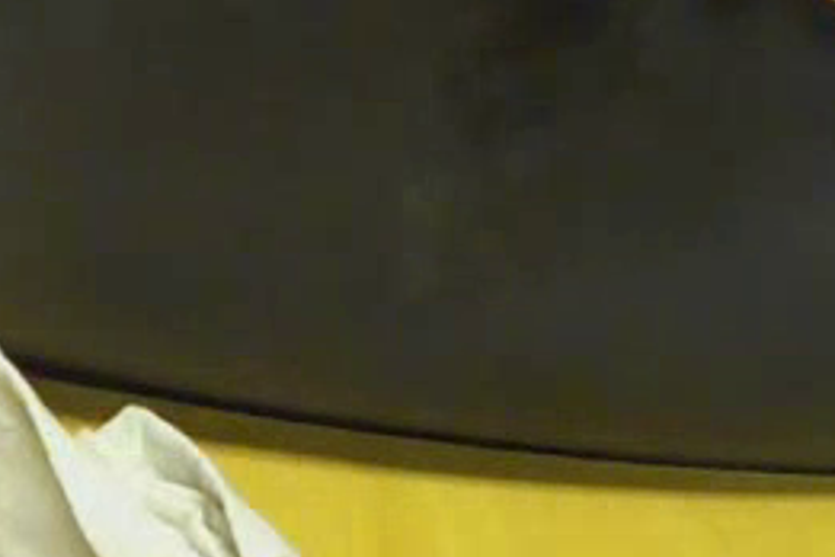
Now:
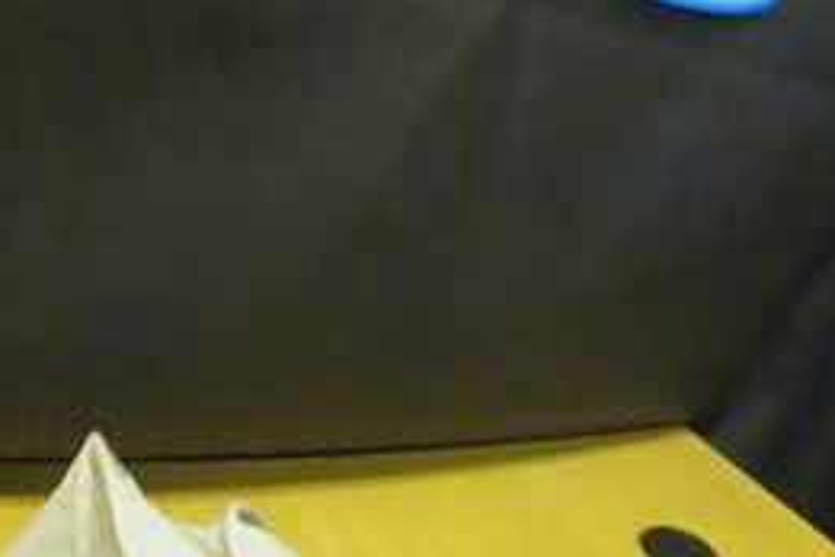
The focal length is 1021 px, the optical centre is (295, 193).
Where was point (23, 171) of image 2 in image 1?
[700, 208]
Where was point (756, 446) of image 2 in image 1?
out of view
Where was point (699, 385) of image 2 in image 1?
out of view
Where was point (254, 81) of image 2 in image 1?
out of view
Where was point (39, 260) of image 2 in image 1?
[689, 282]
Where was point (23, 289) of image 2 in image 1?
[669, 305]
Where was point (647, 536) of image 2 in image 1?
out of view
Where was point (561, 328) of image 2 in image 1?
out of view
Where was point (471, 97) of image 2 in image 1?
out of view
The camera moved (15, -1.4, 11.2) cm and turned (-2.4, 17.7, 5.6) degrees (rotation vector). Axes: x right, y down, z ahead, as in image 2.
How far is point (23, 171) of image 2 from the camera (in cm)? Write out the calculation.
Same point in image 1: (700, 208)
Lens distortion: too large to triangulate
Depth ≈ 39.1 cm
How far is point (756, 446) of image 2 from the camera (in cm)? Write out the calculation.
Same point in image 1: out of view, so can't triangulate
Depth ≈ 72.0 cm
